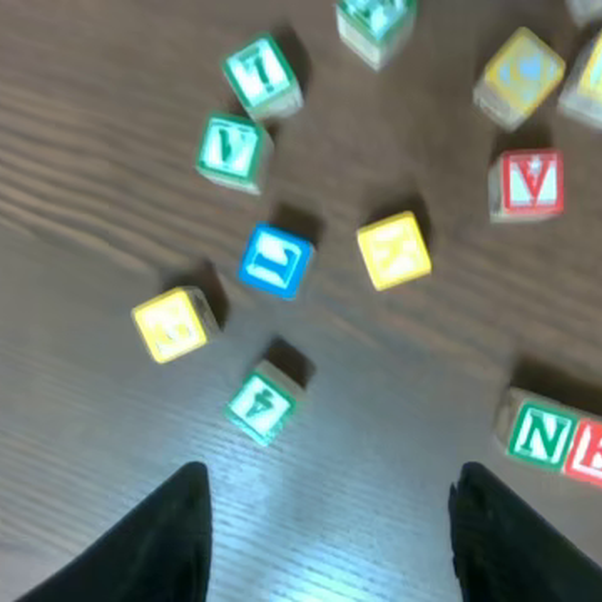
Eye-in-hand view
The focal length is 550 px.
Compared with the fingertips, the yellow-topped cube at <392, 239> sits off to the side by 1.3 inches to the right.
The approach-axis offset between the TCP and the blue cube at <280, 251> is 7.4 inches.
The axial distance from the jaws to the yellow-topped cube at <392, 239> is 7.4 inches.
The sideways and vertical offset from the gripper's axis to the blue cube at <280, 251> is 0.9 inches to the left and 1.1 inches down.
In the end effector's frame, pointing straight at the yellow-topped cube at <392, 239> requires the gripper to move down.
